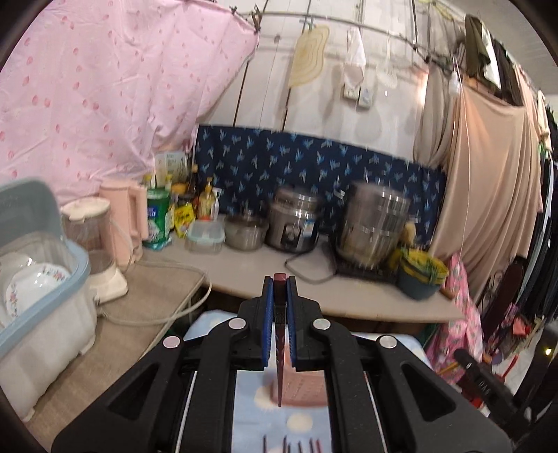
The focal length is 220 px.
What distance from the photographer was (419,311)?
64.1 centimetres

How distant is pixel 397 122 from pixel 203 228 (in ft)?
3.967

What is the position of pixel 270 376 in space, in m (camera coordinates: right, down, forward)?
(-0.020, 0.331, 0.385)

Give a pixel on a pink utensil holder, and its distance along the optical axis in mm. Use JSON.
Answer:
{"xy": [300, 392], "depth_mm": 301}

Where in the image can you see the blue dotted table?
(244, 418)

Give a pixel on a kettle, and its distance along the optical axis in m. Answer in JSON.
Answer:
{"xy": [122, 220], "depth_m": 0.480}

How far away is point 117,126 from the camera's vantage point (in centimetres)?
48.2

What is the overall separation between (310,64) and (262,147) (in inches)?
19.48

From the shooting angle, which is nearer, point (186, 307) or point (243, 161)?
point (186, 307)

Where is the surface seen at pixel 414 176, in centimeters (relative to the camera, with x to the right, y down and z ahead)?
(74.8, -27.6, 99.8)

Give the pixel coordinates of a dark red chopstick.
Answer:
[280, 348]

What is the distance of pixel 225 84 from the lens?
983 mm

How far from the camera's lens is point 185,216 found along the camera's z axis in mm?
894

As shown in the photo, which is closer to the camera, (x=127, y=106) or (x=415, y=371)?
(x=415, y=371)

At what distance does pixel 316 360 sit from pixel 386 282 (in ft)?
2.946

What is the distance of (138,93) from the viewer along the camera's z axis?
525mm

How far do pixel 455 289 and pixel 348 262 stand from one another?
62.5 centimetres

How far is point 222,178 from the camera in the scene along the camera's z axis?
3.789ft

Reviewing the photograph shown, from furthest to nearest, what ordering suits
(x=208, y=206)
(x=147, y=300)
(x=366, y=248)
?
(x=208, y=206) → (x=366, y=248) → (x=147, y=300)

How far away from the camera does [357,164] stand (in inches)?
40.30

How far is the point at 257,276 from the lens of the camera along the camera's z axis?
0.713 metres
